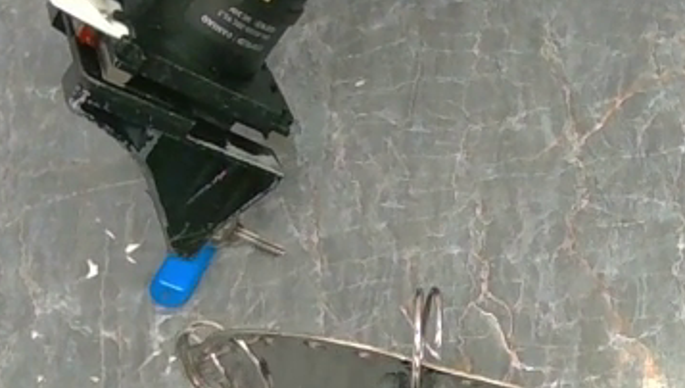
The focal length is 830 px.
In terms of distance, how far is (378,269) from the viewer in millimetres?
432

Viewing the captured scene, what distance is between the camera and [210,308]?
1.461 ft

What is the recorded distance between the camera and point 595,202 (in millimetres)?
419

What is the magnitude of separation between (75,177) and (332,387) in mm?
207

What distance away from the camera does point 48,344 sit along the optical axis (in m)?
0.459

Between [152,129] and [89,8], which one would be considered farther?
[152,129]

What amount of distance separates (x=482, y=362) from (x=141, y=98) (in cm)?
19.6

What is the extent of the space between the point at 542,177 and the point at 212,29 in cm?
18.5

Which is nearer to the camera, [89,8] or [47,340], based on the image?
[89,8]

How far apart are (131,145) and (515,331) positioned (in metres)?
0.197

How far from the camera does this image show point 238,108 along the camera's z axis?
371mm

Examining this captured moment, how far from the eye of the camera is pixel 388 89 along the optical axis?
1.579ft

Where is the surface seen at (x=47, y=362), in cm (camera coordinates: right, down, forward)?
(-15.7, 9.1, 45.4)

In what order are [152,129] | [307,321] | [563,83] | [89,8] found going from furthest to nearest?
1. [563,83]
2. [307,321]
3. [152,129]
4. [89,8]

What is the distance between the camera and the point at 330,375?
0.411 metres

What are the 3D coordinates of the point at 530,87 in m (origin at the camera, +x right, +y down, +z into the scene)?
(0.105, -0.058, 0.460)

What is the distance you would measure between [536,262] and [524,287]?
0.015 metres

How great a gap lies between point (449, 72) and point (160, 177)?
178 mm

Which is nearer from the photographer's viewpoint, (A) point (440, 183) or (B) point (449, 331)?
(B) point (449, 331)

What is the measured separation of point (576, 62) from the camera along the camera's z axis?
46.0cm

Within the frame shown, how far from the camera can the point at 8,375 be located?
457 mm

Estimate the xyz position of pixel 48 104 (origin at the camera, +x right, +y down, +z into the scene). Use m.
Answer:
(-0.178, -0.053, 0.536)

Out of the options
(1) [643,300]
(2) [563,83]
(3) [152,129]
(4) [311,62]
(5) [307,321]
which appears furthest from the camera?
(4) [311,62]
